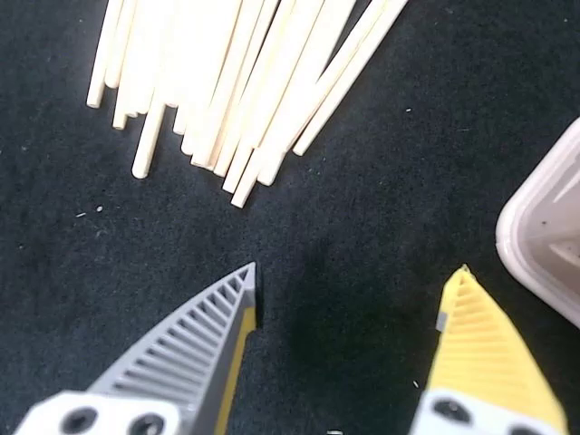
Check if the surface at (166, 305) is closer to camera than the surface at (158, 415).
No.
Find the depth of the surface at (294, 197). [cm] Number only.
17.9
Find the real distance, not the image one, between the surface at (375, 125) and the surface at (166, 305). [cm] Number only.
12.3
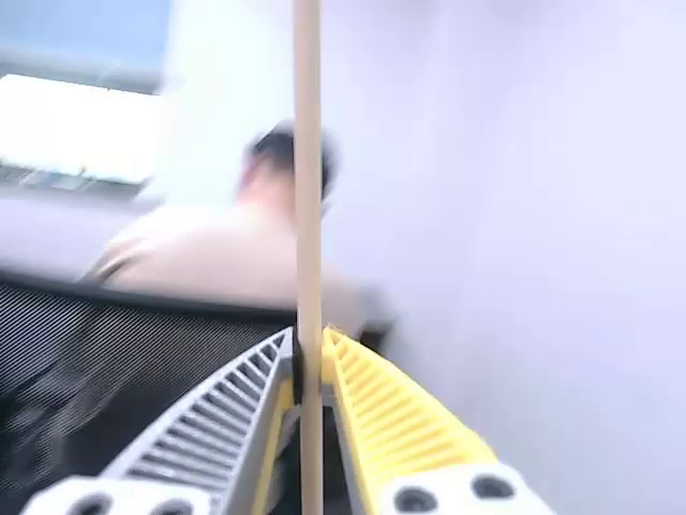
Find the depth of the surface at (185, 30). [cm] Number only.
170.1
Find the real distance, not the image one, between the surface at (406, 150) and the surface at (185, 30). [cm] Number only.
89.9
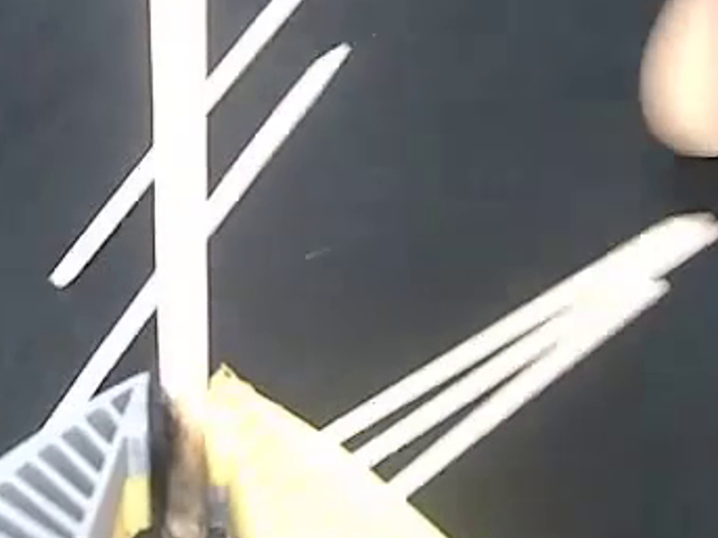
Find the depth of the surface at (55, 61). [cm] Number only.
28.3
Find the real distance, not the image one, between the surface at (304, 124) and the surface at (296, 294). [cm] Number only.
5.5
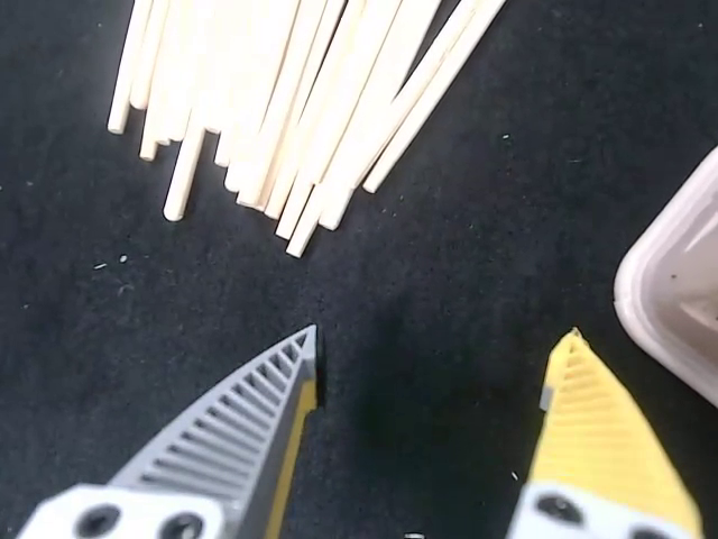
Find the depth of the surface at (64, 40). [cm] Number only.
22.3
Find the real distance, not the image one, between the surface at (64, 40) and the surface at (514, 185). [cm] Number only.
20.2
